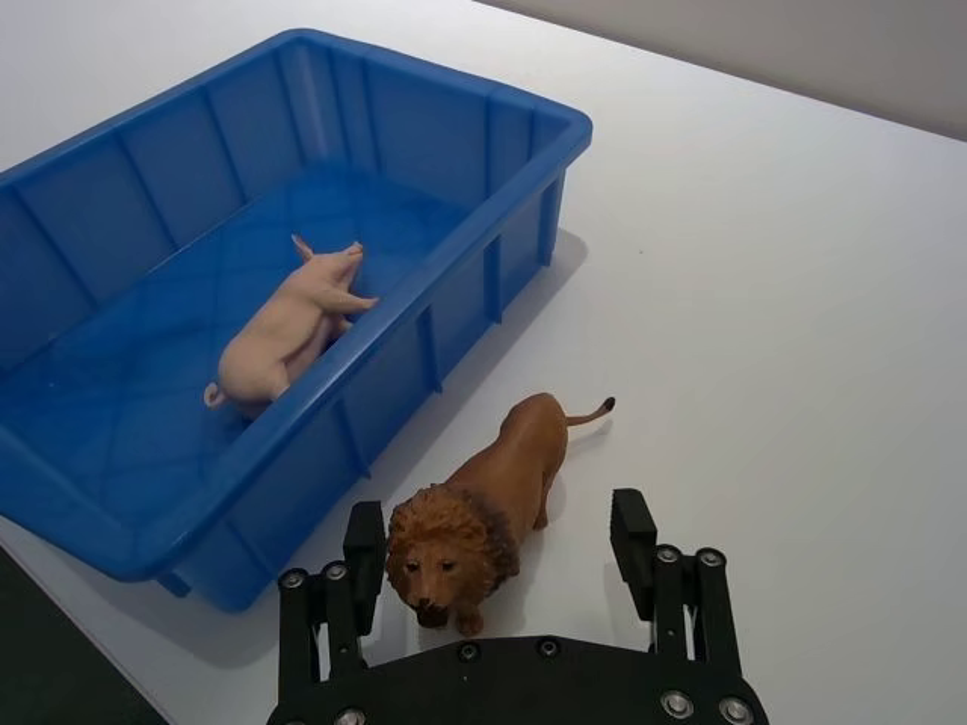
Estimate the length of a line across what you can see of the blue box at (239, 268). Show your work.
Real size: about 17.9 cm
Edges: (84, 133), (410, 417)
Apparent size = sqrt((410 - 84)^2 + (417 - 133)^2) = 432 px
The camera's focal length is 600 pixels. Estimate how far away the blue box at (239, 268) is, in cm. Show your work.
Depth = focal length * real size / apparent size = 600 * 17.9 / 432 = 24.9 cm
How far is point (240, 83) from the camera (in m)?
0.291
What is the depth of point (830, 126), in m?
0.381
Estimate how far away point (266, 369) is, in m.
0.222
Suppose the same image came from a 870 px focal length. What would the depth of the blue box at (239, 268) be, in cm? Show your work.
Depth = focal length * real size / apparent size = 870 * 17.9 / 432 = 36.0 cm
